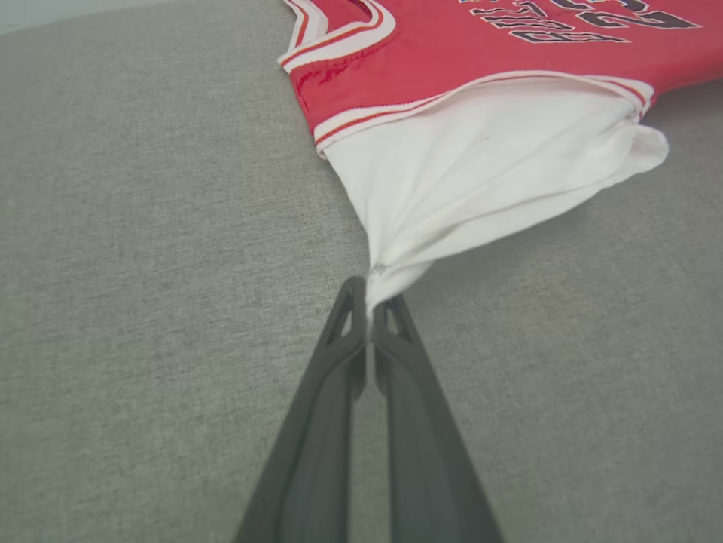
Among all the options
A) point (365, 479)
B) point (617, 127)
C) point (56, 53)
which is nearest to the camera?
point (365, 479)

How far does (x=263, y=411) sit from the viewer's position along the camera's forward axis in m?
0.145

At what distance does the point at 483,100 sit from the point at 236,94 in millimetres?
152

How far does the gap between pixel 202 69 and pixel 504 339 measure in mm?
255

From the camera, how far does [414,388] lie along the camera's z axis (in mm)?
69

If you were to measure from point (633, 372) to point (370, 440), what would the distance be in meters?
0.113

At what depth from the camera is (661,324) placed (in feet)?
0.507

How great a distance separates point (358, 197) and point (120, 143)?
0.152 metres

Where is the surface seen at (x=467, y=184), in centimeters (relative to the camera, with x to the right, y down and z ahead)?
(4.3, -3.6, 14.6)

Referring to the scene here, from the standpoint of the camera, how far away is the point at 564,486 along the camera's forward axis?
0.133m

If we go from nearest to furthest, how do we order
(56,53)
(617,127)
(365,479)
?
(365,479)
(617,127)
(56,53)

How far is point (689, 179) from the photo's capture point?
7.35 inches

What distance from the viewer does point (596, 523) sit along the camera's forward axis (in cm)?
12.8

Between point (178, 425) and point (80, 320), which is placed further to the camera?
point (80, 320)

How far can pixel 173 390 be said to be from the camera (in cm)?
14.9

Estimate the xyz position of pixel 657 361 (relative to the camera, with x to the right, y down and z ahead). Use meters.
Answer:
(0.128, 0.039, 0.148)

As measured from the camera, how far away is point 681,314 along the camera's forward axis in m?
0.156

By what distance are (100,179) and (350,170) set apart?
5.41 inches

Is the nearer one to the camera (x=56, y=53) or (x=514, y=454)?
(x=514, y=454)

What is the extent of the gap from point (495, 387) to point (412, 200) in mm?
82

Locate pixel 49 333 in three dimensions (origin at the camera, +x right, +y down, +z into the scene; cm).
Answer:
(-13.2, 2.6, 16.1)

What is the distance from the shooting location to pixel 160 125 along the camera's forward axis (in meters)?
0.220
